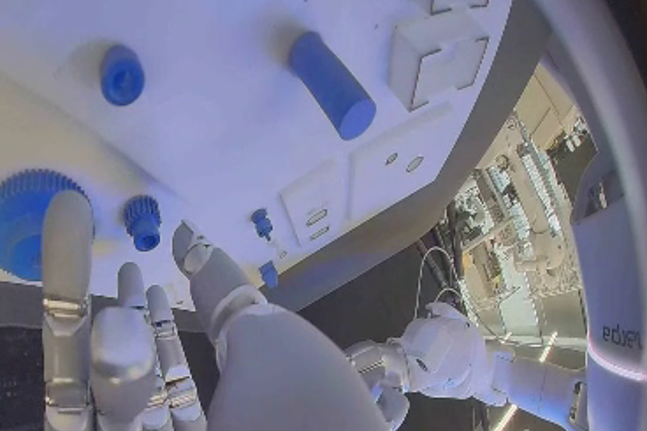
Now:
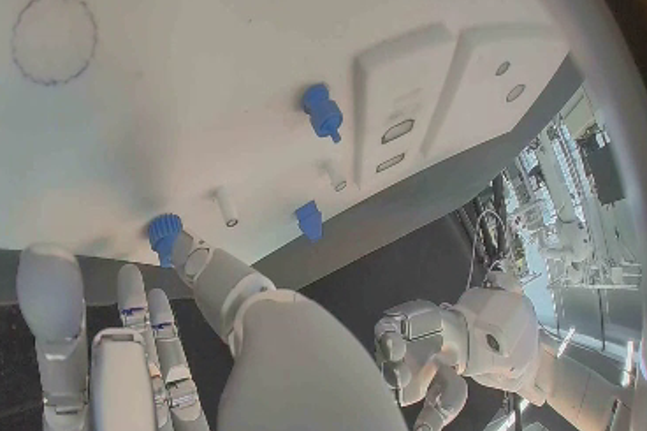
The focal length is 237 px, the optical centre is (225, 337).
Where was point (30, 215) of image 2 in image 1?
[106, 276]
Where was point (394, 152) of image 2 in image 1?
[319, 227]
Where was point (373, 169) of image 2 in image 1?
[307, 239]
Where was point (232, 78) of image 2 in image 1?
[214, 217]
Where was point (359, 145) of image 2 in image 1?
[293, 228]
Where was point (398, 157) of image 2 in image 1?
[324, 229]
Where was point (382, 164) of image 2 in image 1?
[313, 235]
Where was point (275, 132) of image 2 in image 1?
[238, 233]
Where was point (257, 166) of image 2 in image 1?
[229, 249]
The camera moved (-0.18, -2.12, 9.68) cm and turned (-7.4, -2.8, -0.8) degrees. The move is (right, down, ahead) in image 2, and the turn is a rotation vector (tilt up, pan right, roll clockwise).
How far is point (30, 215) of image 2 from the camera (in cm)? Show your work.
Same point in image 1: (106, 276)
Lens distortion: too large to triangulate
Depth ~ 7.9 cm
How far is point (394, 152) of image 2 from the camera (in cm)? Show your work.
Same point in image 1: (319, 227)
Lens distortion: too large to triangulate
Depth ~ 12.2 cm
